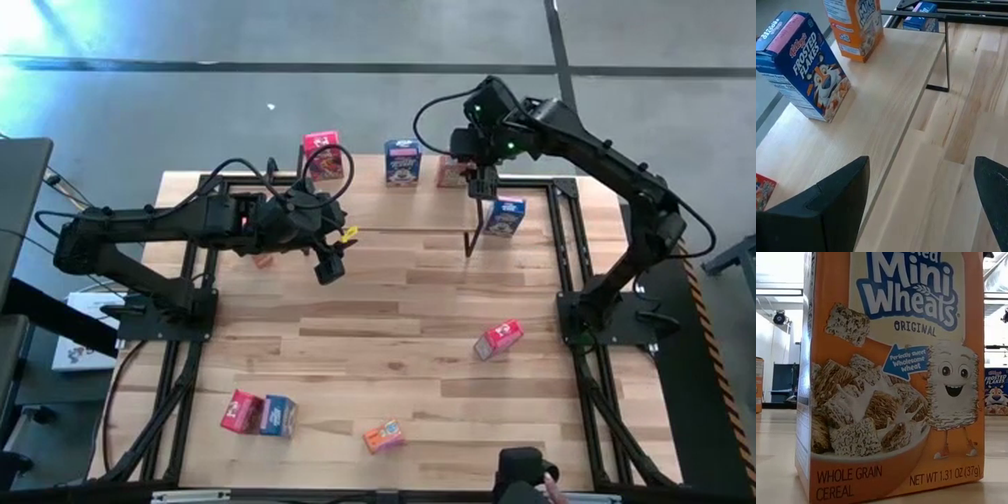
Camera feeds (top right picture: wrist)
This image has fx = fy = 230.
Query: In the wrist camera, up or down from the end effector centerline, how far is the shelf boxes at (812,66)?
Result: 0.03 meters up relative to the gripper axis.
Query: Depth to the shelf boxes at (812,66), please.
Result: I'd say 0.26 meters.
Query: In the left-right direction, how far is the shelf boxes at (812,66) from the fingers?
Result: Approximately 0.12 meters left.
